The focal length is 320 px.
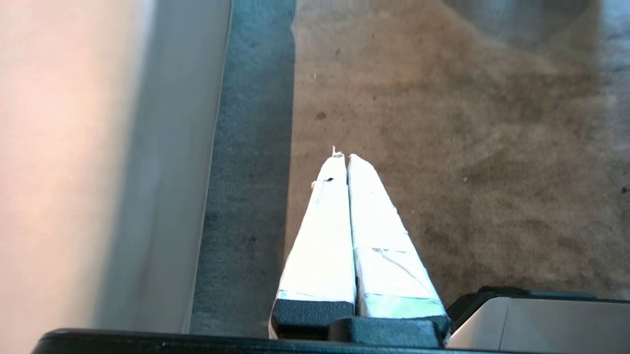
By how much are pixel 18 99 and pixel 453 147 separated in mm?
757

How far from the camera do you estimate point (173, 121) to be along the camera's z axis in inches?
15.41

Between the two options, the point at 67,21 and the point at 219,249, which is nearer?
the point at 67,21

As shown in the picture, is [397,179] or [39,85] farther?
[397,179]

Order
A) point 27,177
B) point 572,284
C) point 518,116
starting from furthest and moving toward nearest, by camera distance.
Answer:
point 518,116, point 572,284, point 27,177

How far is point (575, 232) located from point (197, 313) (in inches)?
32.88

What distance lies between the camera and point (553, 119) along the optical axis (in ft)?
2.514

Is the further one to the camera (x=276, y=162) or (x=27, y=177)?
(x=276, y=162)

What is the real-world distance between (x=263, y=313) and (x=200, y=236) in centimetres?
23.4

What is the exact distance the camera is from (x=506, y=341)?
16.32 inches

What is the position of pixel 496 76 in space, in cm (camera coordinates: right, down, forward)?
(45.8, -27.1, 80.1)

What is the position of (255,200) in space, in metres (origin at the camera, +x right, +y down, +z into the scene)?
(-0.137, 0.040, 0.726)

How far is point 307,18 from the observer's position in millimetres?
856

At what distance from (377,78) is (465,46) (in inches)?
10.06

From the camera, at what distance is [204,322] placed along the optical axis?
65.8 centimetres

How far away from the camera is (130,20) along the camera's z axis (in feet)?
1.091

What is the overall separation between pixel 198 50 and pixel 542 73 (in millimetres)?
823

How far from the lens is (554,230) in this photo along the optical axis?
0.698m

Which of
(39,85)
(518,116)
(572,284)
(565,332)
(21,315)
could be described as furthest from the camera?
(518,116)

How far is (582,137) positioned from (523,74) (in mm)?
204

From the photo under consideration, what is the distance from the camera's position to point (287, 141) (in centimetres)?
76.2

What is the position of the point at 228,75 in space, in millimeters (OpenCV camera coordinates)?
(-223, -274, 811)

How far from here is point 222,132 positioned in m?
0.770
